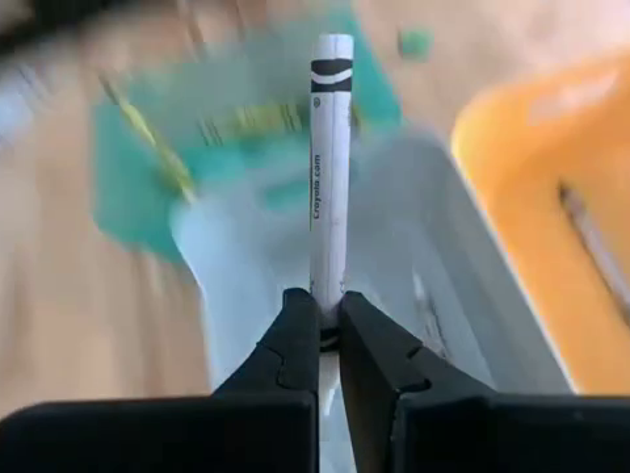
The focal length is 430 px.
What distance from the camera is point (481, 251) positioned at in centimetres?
19.2

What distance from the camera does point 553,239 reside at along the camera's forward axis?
24.8 centimetres

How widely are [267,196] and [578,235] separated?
0.579 feet

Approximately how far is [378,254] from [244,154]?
5.16 inches

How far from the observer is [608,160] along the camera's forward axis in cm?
25.6

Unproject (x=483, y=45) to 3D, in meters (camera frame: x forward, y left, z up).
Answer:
(0.325, -0.127, 0.144)

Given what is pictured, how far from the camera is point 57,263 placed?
0.315m

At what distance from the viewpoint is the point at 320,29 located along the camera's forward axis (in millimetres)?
290

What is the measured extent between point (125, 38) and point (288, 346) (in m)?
0.453

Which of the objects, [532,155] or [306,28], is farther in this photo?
[306,28]

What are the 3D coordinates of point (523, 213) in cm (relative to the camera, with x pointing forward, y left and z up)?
(25.7, -12.3, 1.4)

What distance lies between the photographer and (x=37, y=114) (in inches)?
15.66

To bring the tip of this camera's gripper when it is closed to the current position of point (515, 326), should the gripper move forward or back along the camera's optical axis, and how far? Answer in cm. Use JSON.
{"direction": "forward", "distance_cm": 6.9}

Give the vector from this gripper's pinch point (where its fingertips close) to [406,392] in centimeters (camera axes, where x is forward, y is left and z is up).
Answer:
(-5.0, -0.7, -0.3)

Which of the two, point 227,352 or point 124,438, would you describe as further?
point 227,352

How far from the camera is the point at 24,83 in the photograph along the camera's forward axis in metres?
0.423

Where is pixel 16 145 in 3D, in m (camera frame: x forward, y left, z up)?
(0.385, 0.282, 0.086)

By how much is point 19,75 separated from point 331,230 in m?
0.494

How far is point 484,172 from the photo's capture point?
0.802 feet

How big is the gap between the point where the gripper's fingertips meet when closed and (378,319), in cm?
2.4

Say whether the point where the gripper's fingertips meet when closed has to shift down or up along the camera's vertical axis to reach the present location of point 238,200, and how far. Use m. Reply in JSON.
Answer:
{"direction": "up", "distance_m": 0.038}

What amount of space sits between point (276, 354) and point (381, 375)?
1.7 cm

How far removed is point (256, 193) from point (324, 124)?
0.146m

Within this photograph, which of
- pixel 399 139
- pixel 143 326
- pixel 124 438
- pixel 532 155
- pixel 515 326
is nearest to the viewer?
pixel 124 438

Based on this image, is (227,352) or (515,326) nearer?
(515,326)

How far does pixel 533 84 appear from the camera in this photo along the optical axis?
0.679ft

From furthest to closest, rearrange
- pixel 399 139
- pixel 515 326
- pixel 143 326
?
pixel 143 326, pixel 399 139, pixel 515 326
